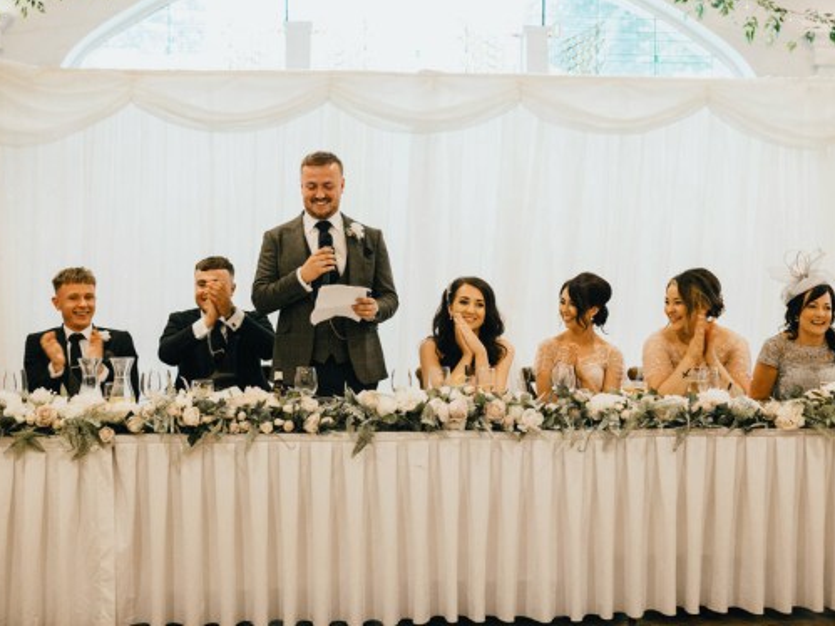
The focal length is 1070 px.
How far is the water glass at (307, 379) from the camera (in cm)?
358.4
